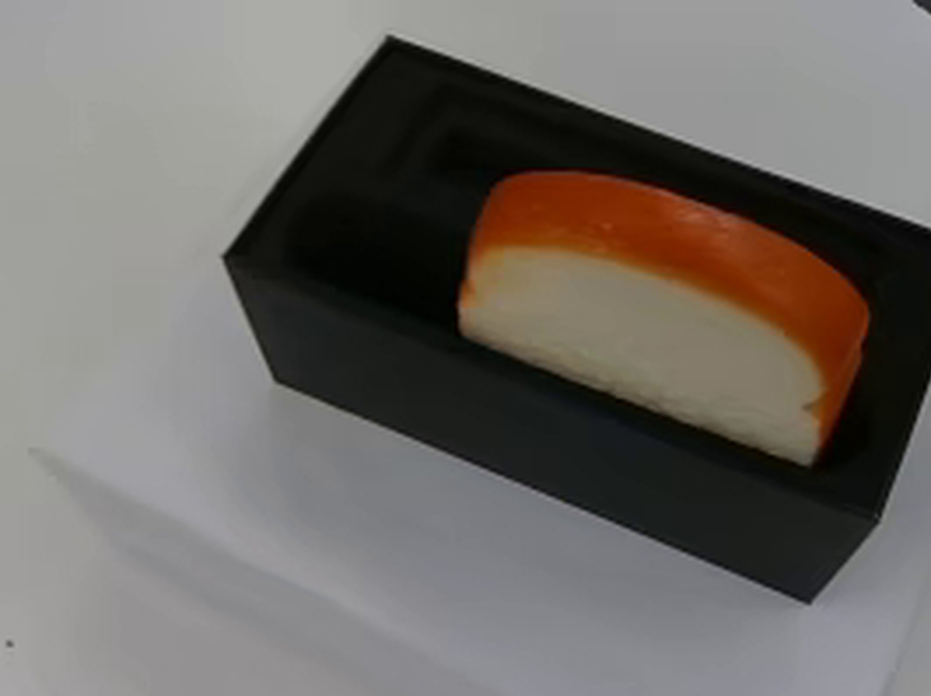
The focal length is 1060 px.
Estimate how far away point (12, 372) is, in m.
0.471
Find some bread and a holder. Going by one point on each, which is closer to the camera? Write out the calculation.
Bread: at (677, 320), depth ≈ 24.6 cm
Holder: at (579, 449), depth ≈ 30.6 cm
Comparison: 24.6 < 30.6
Answer: bread
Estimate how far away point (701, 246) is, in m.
0.234
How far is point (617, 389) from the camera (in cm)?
28.2
